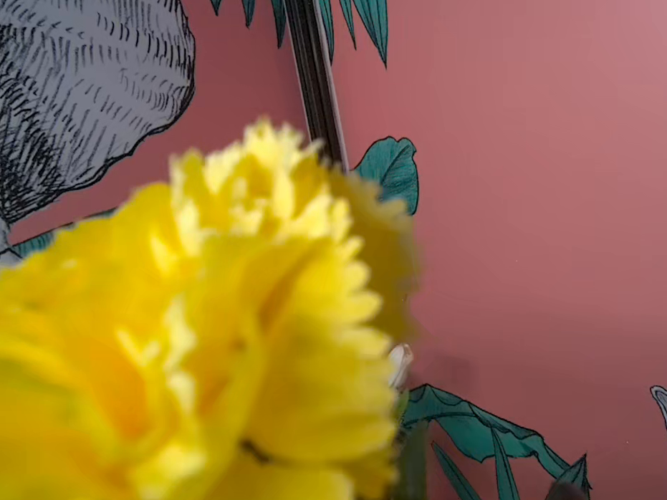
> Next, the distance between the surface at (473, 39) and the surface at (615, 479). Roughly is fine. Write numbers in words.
nineteen inches
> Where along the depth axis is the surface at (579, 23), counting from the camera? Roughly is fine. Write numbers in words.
sixteen inches
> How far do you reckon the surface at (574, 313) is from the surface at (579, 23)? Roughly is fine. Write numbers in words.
eleven inches
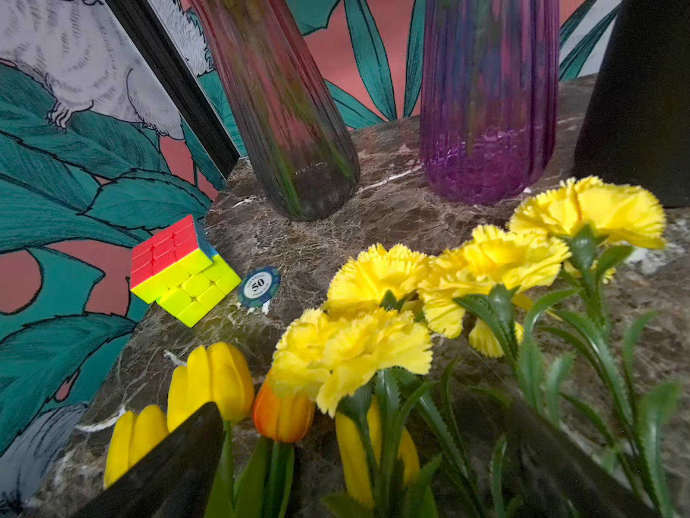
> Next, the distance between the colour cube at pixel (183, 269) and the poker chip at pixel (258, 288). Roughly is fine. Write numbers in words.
two inches
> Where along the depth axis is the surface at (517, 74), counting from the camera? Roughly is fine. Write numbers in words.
seven inches
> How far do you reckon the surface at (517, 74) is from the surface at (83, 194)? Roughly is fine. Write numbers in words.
fifteen inches
